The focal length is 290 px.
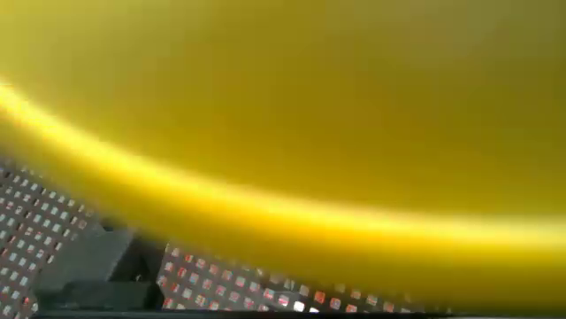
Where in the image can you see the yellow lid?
(283, 105)

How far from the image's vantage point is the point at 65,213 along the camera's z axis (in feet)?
0.811

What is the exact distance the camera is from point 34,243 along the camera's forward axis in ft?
0.786

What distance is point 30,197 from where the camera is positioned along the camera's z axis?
0.257 m

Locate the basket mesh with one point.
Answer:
(230, 283)
